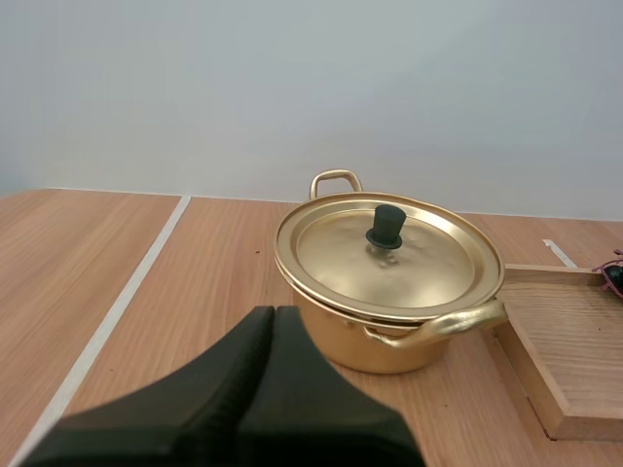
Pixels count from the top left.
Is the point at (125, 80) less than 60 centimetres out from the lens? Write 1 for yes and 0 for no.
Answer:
1
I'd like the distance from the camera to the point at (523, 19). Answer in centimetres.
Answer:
38.5 centimetres
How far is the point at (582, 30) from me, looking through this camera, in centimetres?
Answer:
39.0 centimetres
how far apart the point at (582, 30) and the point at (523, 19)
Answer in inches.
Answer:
2.6 inches
